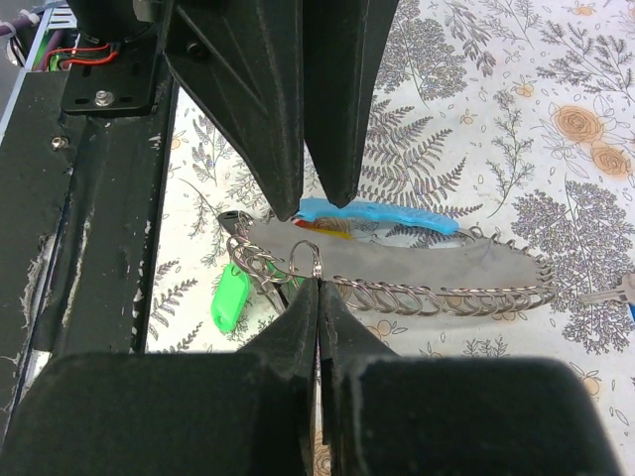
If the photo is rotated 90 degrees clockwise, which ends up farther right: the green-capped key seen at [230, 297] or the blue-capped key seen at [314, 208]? the blue-capped key
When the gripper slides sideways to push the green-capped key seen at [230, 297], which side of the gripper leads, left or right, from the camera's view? left
